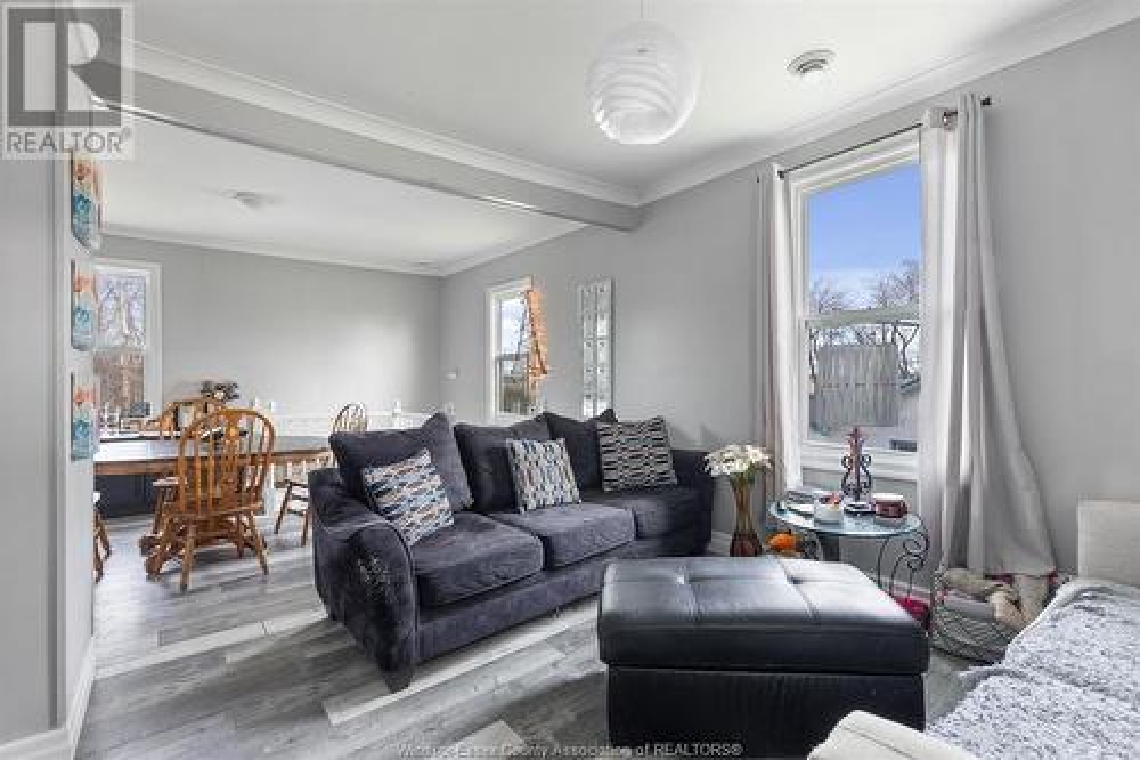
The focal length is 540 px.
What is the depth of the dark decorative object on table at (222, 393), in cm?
526.2
